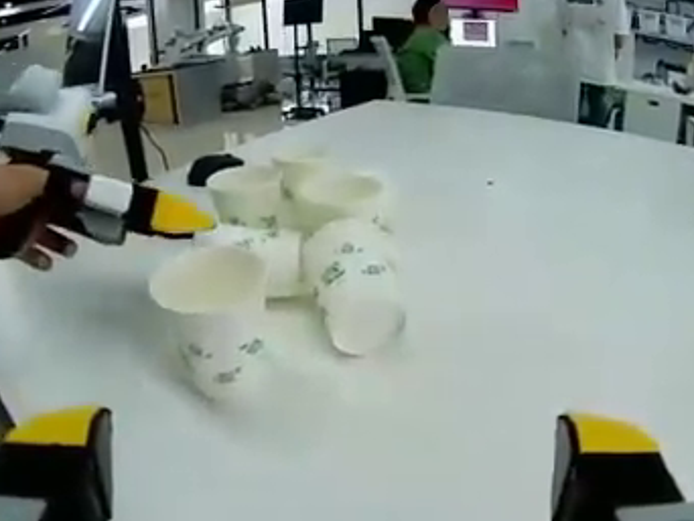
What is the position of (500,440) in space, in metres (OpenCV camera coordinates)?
(0.091, 0.110, 0.228)

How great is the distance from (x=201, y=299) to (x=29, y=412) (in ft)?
0.544

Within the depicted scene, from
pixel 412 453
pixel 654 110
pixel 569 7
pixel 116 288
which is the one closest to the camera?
pixel 412 453

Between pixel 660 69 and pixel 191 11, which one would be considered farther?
pixel 191 11

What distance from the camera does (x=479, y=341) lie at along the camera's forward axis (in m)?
0.308

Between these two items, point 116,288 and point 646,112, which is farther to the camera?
point 646,112

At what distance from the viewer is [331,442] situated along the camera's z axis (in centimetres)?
23.6

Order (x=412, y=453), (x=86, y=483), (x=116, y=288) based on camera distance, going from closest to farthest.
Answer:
(x=86, y=483) < (x=412, y=453) < (x=116, y=288)

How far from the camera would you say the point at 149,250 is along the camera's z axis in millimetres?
448

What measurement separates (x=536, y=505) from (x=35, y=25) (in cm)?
667.5

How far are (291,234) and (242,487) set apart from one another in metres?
0.208

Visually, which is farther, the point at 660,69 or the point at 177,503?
the point at 660,69

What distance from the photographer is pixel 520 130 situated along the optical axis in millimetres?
892

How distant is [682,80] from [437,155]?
14.879 ft

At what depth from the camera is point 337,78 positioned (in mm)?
4137

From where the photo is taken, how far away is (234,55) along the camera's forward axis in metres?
4.613

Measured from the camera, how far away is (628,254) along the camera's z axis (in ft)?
1.317

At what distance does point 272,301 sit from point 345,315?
10.7cm

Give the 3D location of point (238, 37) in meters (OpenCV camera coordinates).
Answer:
(-1.342, -2.738, 4.630)

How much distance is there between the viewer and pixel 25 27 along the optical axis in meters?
3.929

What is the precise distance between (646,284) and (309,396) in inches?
13.23

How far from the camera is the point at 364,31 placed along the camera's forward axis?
14.837 ft

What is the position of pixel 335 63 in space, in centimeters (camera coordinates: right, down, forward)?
(-11.3, -216.9, 436.3)
